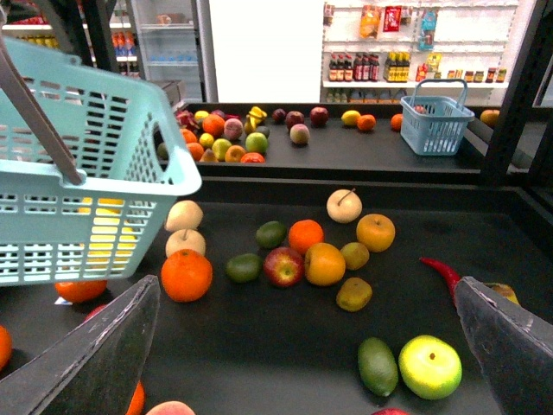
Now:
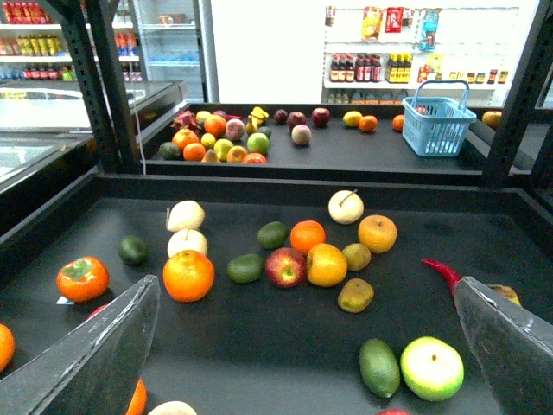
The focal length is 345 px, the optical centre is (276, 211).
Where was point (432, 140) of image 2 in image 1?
[430, 139]
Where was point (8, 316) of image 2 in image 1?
[5, 316]
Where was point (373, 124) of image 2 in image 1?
[371, 123]
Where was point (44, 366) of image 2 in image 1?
on the gripper
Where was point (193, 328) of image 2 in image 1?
[191, 327]
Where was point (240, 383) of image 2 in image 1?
[238, 382]
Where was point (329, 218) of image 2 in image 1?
[327, 217]
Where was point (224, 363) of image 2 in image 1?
[222, 363]
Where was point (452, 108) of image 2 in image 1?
[450, 107]
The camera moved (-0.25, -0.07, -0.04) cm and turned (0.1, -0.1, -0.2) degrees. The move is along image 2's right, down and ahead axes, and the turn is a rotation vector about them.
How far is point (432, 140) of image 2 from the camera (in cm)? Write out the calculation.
In image 1: (430, 139)
Lens distortion: small
With the camera's turn undone = (430, 139) rotated by (-0.1, 0.1, 0.2) degrees = (431, 140)
Parallax in x = 431 - 432 = -1 px, too small to triangulate
Depth by eye ≈ 128.1 cm
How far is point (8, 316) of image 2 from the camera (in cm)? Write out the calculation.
In image 1: (5, 316)
Lens distortion: small
With the camera's turn undone = (5, 316) rotated by (-0.1, 0.1, 0.2) degrees = (5, 316)
Parallax in x = 5 - 8 = -3 px, too small to triangulate
Depth by eye ≈ 63.3 cm
